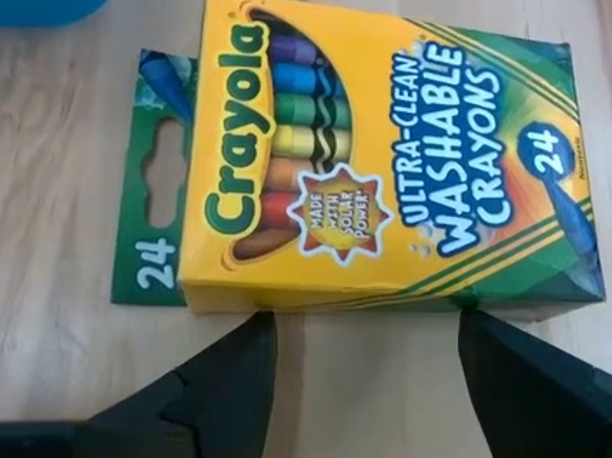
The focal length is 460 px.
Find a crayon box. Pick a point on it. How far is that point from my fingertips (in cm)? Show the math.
Where the fingertips would meet: at (368, 331), depth ≈ 11.0 cm
Crayon box: at (363, 160), depth ≈ 10.4 cm
Ahead = object depth − fingertip depth = 10.4 − 11.0 = -0.6 cm
Right of the fingertips ≈ -0.2 cm
Down from the fingertips ≈ -3.9 cm
Straight-line distance = √(ahead² + right² + down²) = √((-0.6)² + (-0.2)² + (-3.9)²) = 4.0 cm
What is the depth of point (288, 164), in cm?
10.0
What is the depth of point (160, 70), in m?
0.129
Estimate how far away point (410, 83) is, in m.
0.112
